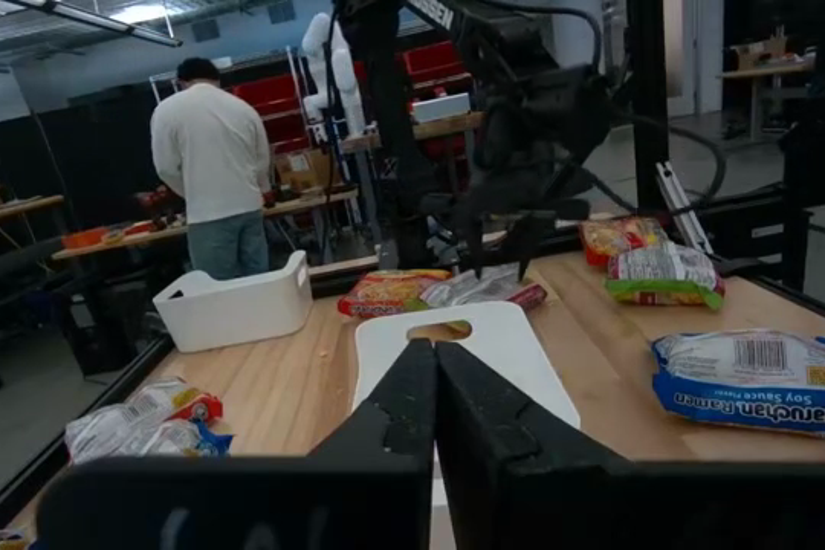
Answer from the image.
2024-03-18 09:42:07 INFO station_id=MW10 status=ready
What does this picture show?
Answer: A robot gripper's view of a wooden table with ramen packets, a white cutting board and a white bin, in a workshop where a person stands with their back turned.
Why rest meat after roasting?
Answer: Resting lets the juices settle, so less runs out when the meat is cut.
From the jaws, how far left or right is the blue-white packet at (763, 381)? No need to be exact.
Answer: 24 centimeters to the right
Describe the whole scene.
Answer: A wooden table holds a white cutting board, a white bin and several packets of what looks like instant noodles, with dark gripper fingers in the foreground. Another black robot arm reaches over the far side of the table. Behind it, a person in a white top and jeans stands at a workbench, facing away, near a white robot arm and red bins.
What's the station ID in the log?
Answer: MW10
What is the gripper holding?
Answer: The gripper in the foreground appears closed and isn't holding anything.
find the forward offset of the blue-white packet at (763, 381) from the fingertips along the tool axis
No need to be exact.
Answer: 19 centimeters
